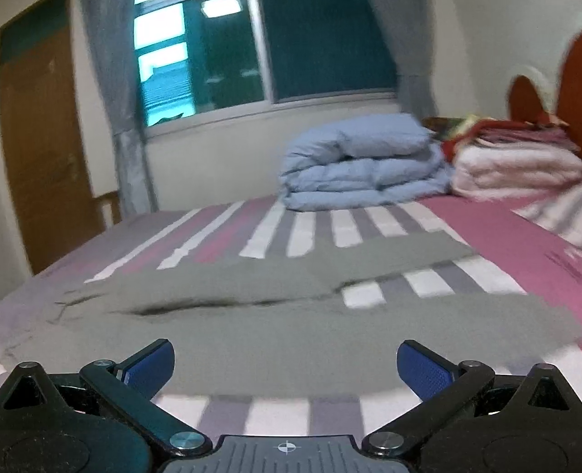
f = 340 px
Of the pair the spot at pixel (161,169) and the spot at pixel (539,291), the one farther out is the spot at pixel (161,169).
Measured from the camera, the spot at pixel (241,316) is 482 mm away.
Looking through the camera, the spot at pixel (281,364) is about 366 mm away.
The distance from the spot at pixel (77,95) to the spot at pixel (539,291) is 2388 mm.
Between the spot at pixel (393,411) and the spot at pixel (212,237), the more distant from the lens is the spot at pixel (212,237).
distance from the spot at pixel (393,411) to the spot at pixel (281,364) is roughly 144 mm
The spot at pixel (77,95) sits 1719 mm from the camera.
